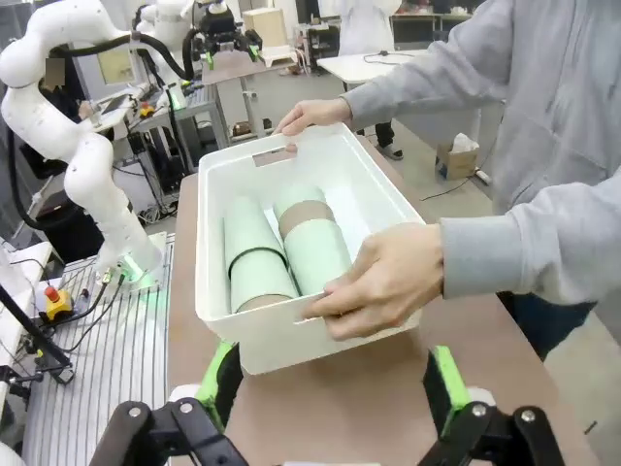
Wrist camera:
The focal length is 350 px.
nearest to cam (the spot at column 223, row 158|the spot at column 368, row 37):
the spot at column 223, row 158
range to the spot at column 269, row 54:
7 feet
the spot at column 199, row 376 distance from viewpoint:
2 feet
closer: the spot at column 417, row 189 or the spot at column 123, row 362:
the spot at column 123, row 362
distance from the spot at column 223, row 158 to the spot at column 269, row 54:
6 feet
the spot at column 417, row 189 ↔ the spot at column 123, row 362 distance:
7 feet
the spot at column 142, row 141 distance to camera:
7 feet
